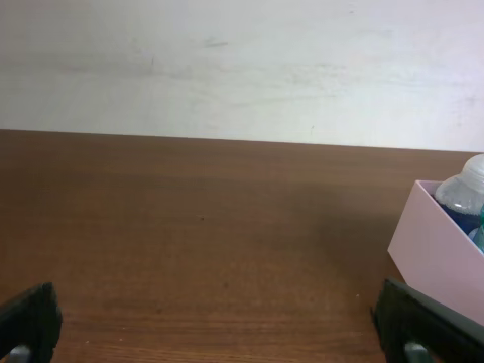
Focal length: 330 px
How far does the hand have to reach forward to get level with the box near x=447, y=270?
5.5 inches
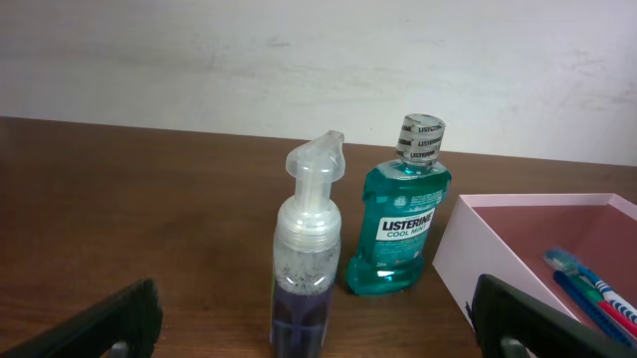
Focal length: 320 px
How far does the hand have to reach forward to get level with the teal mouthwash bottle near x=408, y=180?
5.9 inches
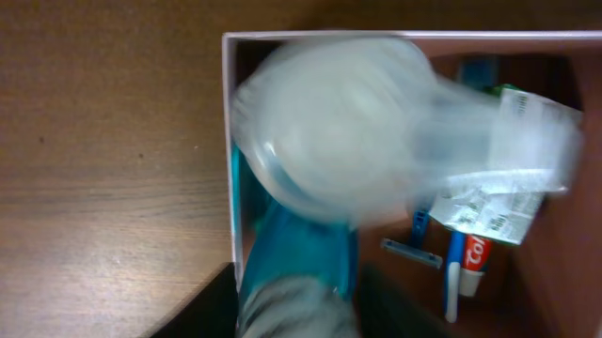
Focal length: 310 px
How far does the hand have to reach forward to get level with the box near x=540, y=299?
3.1 inches
